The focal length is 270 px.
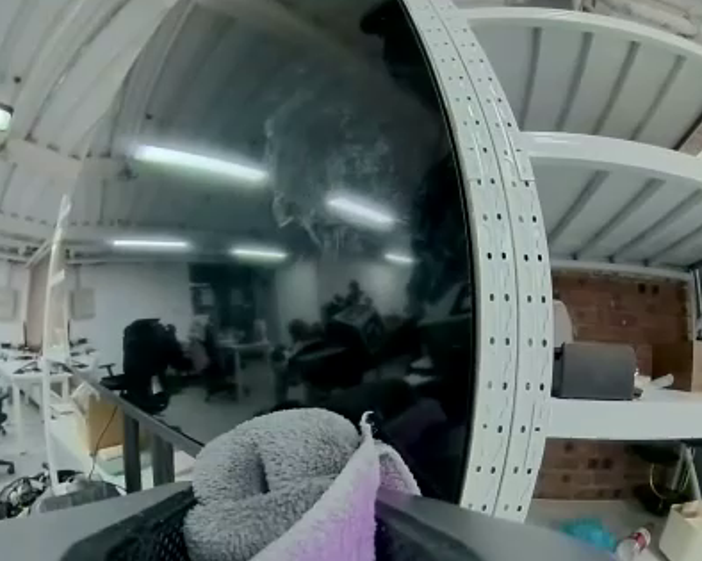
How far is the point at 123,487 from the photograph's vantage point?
51.7cm

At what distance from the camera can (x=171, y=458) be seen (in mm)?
416

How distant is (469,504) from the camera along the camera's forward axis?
0.326 m

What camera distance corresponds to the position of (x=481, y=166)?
45.5 cm

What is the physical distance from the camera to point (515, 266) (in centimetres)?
40.6

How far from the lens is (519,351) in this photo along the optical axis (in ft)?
1.222

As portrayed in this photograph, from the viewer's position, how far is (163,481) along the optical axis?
1.259 feet
